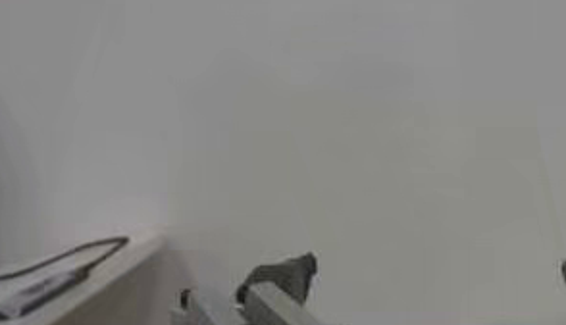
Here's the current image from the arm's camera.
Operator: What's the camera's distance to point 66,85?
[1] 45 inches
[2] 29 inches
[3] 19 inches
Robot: [2]
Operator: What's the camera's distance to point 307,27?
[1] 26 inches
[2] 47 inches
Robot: [1]
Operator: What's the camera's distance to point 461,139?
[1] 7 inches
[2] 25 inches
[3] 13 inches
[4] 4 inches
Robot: [2]
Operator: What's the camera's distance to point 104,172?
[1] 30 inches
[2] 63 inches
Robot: [1]
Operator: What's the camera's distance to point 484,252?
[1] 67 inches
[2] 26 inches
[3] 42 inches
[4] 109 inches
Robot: [2]
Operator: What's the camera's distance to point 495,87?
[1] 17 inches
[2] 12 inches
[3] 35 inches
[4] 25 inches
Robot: [4]
